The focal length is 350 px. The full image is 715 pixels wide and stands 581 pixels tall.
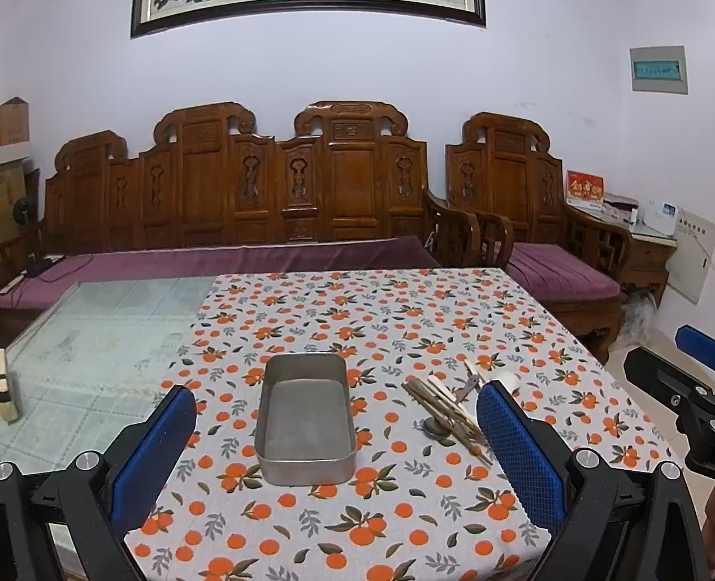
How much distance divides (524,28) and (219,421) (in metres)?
2.129

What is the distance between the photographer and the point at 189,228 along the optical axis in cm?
148.4

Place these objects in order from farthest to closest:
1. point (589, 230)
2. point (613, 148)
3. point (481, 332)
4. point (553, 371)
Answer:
point (613, 148)
point (589, 230)
point (481, 332)
point (553, 371)

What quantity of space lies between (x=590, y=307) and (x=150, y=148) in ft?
6.969

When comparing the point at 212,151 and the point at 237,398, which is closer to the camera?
the point at 237,398

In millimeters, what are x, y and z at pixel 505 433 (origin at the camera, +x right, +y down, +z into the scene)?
(45, 43, 93)

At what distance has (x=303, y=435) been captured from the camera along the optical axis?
447mm

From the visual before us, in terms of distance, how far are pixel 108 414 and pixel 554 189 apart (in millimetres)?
2025

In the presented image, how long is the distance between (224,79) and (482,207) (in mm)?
1402

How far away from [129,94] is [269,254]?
116.6 cm

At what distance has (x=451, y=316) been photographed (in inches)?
29.85

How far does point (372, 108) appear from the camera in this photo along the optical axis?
1.448 metres

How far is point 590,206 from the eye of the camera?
1616 mm

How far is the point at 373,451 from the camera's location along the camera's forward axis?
42.9 cm

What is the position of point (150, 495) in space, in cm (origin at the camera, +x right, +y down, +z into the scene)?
(-5.5, 5.6, 6.9)

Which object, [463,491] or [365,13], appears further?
[365,13]

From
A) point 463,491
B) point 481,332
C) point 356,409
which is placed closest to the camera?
point 463,491

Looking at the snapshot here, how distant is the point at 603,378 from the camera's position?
1.777ft

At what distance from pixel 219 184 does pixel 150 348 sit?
107.4 cm

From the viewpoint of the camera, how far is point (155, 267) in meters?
1.263

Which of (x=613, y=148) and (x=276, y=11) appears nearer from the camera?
(x=276, y=11)

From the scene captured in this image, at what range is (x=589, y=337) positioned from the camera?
1340mm

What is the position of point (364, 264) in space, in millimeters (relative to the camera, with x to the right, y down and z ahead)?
(26, -97, 1312)
